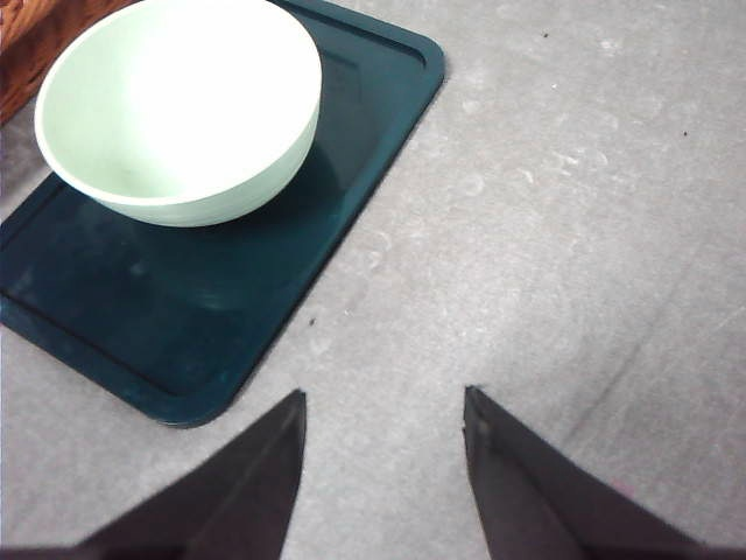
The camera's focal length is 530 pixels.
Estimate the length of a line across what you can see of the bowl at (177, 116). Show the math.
Real span ≈ 12.5 cm
Edges: (35, 113), (317, 113)
Span in pixels = 317 - 35 = 282 px
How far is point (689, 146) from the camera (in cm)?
30.1
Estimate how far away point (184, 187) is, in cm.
28.9
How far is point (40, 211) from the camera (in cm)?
29.0
